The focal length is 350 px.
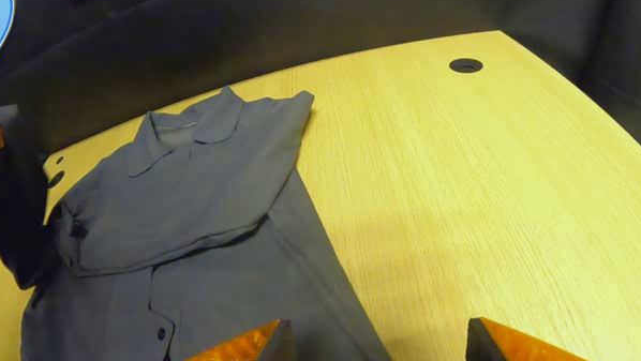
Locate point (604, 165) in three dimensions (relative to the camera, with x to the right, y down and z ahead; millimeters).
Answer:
(303, -19, 279)

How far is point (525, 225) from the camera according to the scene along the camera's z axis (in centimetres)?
26.8

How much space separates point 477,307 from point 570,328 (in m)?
0.080

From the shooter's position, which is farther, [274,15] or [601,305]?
[274,15]

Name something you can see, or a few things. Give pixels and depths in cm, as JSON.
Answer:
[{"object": "yellow counter", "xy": [540, 215], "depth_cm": 26.9}]

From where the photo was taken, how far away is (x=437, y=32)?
0.569m

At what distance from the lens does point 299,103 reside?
442mm

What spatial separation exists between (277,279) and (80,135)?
711 millimetres

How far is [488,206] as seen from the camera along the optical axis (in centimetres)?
29.7

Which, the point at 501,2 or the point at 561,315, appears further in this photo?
the point at 501,2

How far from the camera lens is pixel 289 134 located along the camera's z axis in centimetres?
41.8

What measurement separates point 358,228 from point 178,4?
46.7 centimetres

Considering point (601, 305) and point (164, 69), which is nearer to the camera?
point (601, 305)

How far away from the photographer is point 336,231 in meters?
0.330

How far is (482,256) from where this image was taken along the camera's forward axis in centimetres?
26.2

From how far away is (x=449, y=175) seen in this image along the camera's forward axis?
340 mm

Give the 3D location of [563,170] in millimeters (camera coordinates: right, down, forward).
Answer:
(251, -12, 295)

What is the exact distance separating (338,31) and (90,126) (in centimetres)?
60.1
